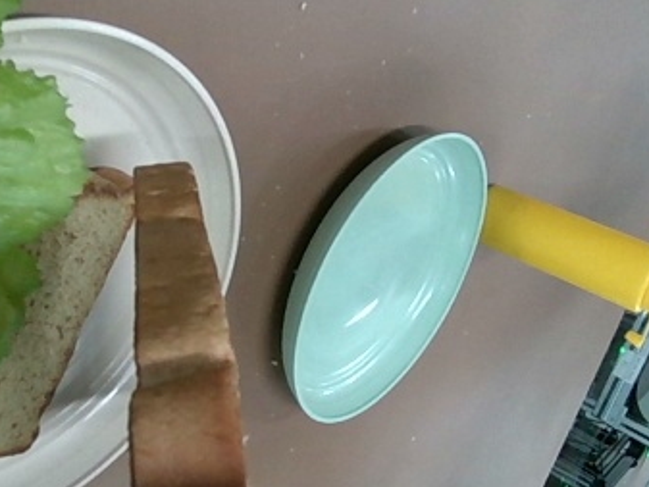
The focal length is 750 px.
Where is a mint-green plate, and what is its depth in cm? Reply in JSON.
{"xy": [388, 255], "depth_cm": 50.2}
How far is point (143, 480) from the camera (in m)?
0.129
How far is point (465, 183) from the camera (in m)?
0.508
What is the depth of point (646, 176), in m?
1.015
